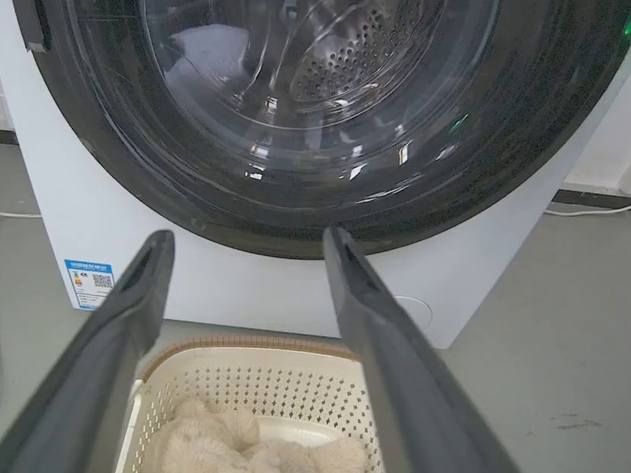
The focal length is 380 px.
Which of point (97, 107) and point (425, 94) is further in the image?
point (425, 94)

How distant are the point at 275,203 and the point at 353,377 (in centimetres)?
23.3

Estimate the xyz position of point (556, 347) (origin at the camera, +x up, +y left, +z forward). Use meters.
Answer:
(-0.199, -0.428, 0.742)

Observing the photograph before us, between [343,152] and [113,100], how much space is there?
245 millimetres

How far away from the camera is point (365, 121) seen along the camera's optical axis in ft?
1.374

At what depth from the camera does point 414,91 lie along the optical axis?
39.9cm

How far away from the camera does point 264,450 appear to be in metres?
0.373

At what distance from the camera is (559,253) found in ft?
3.178

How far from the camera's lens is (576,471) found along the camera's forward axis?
0.572 m

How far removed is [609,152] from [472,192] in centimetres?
91.9

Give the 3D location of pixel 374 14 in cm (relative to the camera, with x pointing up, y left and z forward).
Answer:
(21.3, -5.6, 36.0)

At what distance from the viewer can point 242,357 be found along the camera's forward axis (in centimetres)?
45.0

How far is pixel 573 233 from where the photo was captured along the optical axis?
1.041 m

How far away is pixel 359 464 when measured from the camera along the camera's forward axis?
1.489 ft

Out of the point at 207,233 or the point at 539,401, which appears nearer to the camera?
the point at 207,233

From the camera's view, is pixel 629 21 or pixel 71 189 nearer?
pixel 629 21

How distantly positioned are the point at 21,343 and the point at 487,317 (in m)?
0.809

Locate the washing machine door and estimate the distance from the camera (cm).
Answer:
[323, 90], 40.4 cm
